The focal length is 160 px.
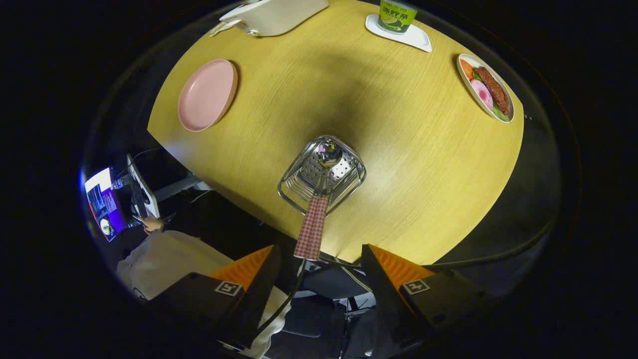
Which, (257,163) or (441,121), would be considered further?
(257,163)

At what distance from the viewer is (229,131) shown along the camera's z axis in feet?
0.925

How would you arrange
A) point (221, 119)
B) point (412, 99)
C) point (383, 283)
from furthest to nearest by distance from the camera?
point (221, 119), point (412, 99), point (383, 283)

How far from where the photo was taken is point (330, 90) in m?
0.226

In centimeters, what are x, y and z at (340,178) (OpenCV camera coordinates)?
(2.9, -1.4, 27.3)

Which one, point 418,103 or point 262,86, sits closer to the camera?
point 418,103

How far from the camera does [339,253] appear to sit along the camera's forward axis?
0.347m

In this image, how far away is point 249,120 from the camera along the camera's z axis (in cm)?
26.8

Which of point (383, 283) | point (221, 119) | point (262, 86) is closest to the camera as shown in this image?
point (383, 283)

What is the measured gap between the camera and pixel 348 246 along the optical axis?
33.6 cm

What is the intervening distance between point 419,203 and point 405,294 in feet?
0.839

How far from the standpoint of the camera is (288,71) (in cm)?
22.0

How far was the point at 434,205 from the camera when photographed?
0.269 meters

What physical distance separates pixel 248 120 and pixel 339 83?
0.185 m

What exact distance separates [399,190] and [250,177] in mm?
292

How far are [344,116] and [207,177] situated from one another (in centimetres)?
35.1

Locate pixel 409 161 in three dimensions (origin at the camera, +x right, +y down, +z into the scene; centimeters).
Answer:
(14.6, -4.8, 24.9)

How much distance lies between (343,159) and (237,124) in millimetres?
225

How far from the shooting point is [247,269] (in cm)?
9.6

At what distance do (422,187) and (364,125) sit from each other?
165 millimetres

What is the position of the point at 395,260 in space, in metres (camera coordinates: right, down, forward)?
(0.057, 0.068, 0.109)

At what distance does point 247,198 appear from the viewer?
0.335 metres

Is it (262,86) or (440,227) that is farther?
(440,227)
